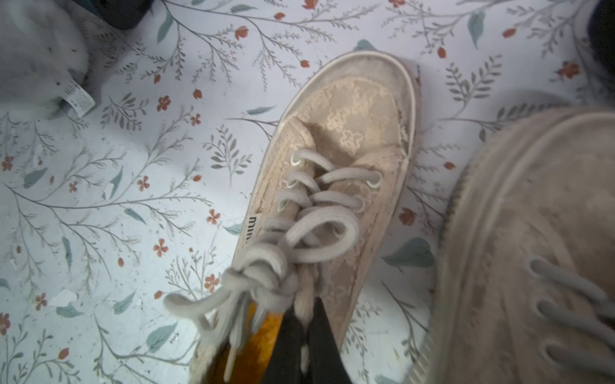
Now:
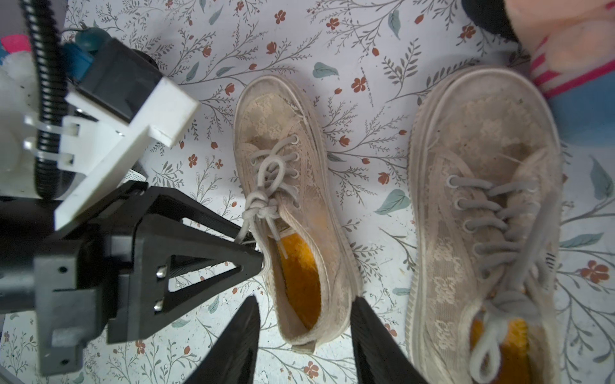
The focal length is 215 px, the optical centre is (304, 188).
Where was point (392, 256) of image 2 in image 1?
[389, 328]
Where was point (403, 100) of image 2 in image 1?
[461, 125]
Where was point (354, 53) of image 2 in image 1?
[414, 44]
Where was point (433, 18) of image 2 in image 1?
[528, 37]
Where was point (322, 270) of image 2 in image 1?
hidden
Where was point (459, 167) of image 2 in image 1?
[554, 247]
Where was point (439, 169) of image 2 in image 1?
[517, 238]
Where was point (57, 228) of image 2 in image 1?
out of view
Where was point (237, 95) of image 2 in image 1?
[249, 43]
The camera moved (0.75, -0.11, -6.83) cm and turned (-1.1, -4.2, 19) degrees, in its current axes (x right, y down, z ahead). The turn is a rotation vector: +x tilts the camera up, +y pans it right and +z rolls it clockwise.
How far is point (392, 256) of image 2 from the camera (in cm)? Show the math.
Match in image 1: (389, 328)
Lens distortion: small, but non-square pixels can throw off triangulation
Depth ≈ 21.1 cm
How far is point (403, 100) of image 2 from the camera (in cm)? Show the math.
Match in image 1: (461, 125)
Lens distortion: small
Without the rotation = (461, 125) rotated by (1.1, 4.2, -19) degrees = (455, 63)
Disparity in x = 455 - 403 = 52 px
Pixels from centre = 455 - 304 = 151 px
Depth = (focal length × move right - pixels from centre × move ahead) / disparity = (215 × 0.75 - 151 × (-6.83)) / 52 = (161.25 - (-1031.33)) / 52 = 1192.58 / 52 = 22.9 cm
